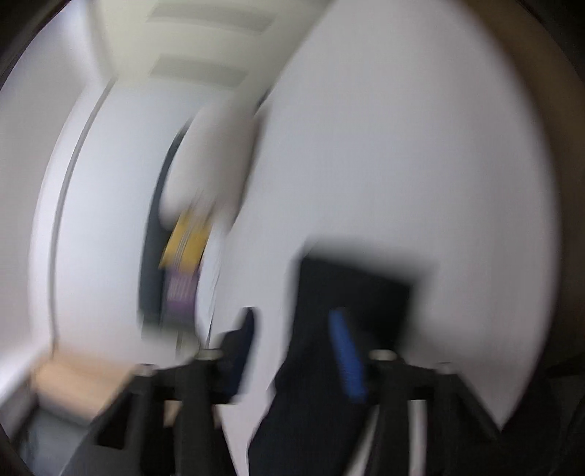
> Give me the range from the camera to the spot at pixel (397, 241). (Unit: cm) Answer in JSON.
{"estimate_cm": 18}
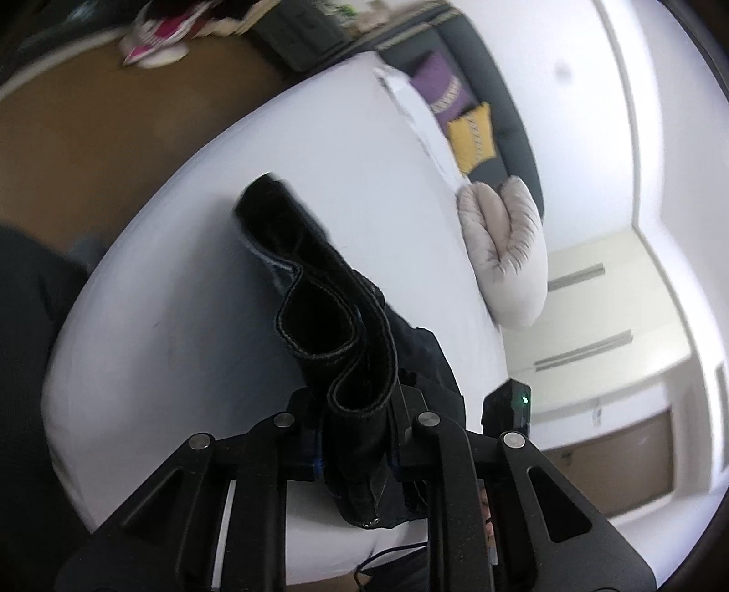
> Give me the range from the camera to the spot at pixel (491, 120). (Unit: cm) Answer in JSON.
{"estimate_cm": 139}
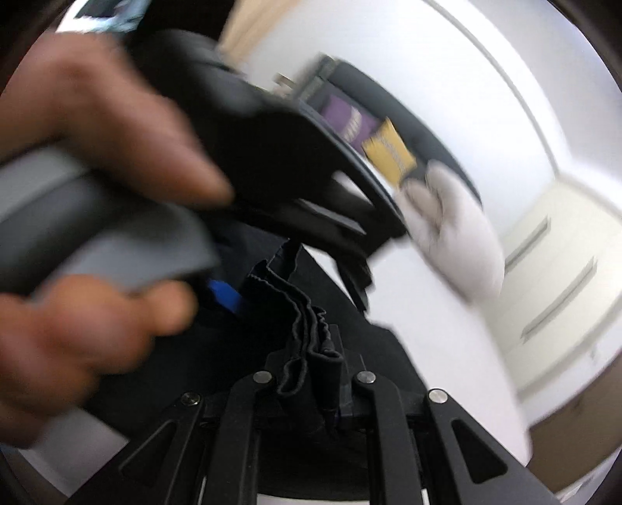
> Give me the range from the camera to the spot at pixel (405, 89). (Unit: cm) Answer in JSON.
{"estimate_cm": 140}
